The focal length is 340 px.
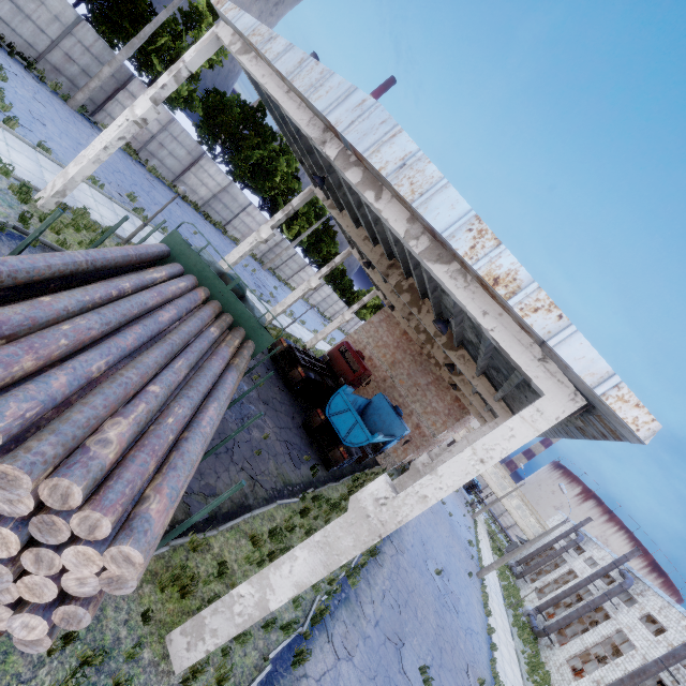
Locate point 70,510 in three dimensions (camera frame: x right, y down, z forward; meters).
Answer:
(-2.32, 1.43, 2.91)

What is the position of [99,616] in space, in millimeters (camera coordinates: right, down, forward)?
(-3863, 4338, 5434)

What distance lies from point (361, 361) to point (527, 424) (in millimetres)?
19114

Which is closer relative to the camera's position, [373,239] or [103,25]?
[373,239]

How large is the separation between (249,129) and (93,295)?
27.5m

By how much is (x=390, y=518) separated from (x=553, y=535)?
6027 cm

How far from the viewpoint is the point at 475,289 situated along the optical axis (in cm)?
575

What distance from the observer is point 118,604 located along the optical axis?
5.77 meters

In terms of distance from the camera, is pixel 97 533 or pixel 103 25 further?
pixel 103 25

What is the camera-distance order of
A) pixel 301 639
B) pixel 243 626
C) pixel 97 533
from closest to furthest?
1. pixel 97 533
2. pixel 243 626
3. pixel 301 639

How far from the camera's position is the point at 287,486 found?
500 inches

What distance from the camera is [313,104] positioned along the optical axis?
745 cm

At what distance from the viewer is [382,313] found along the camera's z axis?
2847cm

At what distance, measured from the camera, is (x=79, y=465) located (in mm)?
2920

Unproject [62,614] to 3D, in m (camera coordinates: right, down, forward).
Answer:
(-2.51, 2.43, 3.07)

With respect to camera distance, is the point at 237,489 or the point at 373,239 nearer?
the point at 237,489

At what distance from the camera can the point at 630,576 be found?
30.2 m

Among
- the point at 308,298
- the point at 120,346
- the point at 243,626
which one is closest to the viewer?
the point at 120,346

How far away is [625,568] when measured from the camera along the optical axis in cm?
3366

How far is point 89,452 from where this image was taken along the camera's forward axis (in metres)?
3.07

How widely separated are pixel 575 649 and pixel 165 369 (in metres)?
40.6

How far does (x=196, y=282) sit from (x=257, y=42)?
20.9 feet

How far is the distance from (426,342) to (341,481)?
8.53 metres
